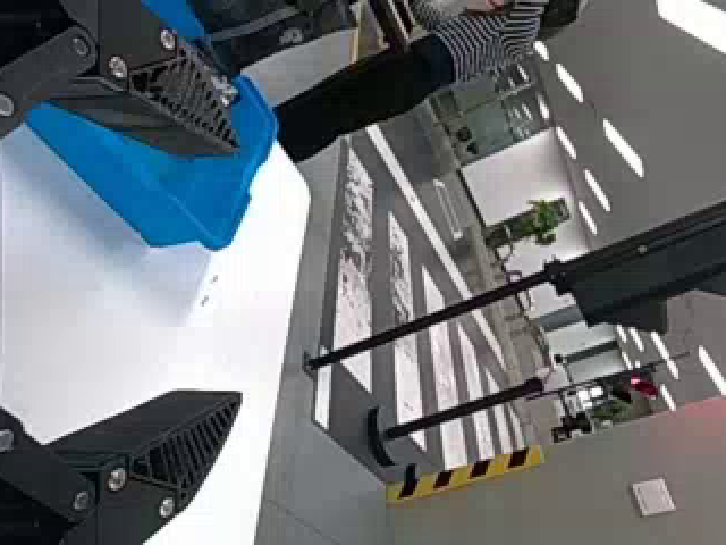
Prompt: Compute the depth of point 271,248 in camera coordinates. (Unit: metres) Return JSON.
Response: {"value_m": 0.720}

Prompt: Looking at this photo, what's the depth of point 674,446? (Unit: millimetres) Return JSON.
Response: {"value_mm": 1898}

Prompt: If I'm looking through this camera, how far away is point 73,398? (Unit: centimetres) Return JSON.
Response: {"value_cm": 37.9}

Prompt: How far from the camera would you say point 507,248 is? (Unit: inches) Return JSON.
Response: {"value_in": 263.4}

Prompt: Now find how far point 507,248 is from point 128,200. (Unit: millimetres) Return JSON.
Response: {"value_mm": 6618}

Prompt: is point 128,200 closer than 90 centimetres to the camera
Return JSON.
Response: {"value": true}

